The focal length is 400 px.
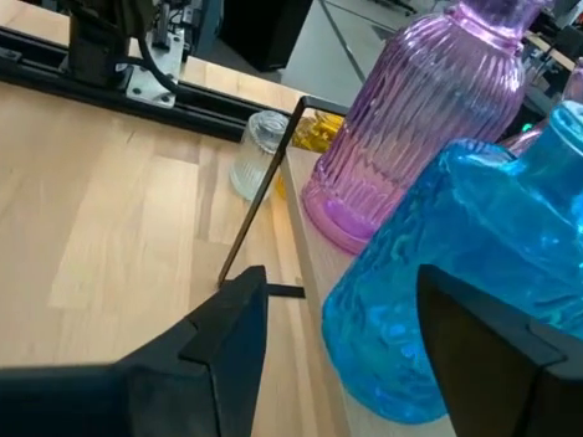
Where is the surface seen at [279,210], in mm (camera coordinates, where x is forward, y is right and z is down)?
(428, -13, -9)

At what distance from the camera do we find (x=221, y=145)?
47.0cm

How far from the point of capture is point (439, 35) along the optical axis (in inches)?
5.80

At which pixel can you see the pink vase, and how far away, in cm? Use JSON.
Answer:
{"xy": [425, 114], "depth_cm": 15.4}

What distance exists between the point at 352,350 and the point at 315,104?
0.448ft

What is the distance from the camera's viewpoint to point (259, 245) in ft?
1.254

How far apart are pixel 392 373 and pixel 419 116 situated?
0.312 feet

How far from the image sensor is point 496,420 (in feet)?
0.226

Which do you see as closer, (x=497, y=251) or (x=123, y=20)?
(x=497, y=251)

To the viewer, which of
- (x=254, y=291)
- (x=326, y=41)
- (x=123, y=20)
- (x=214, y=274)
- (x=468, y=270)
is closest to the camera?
(x=254, y=291)

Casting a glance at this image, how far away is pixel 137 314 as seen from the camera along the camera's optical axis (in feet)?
0.948

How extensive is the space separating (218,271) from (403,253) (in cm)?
23.8

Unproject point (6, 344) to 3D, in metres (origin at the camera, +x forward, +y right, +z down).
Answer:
(0.244, -0.172, 0.076)

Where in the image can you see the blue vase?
(487, 282)

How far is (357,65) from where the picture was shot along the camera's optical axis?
3385 millimetres

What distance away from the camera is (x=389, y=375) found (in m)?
0.136

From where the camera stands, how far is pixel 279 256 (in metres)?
0.382

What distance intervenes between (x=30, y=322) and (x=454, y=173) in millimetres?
269

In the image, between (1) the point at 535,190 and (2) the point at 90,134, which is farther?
(2) the point at 90,134
